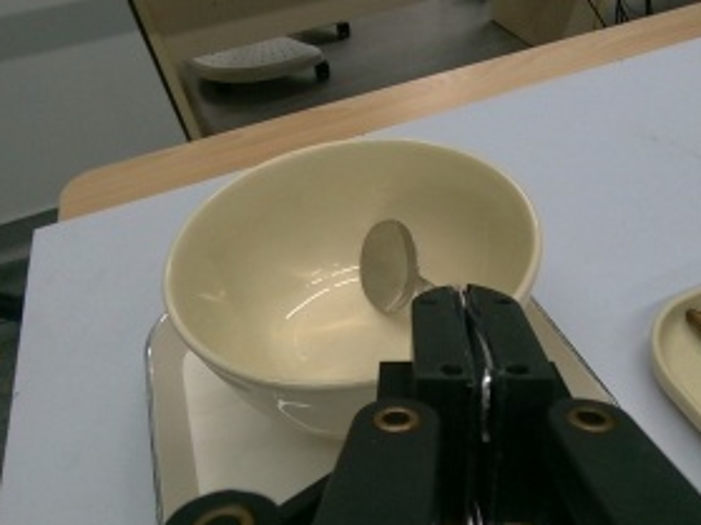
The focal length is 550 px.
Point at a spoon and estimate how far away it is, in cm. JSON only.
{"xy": [393, 282], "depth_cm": 22.2}
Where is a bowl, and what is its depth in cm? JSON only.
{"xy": [277, 320], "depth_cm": 22.2}
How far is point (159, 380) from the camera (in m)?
0.215
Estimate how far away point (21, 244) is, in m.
1.321
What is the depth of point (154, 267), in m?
0.282
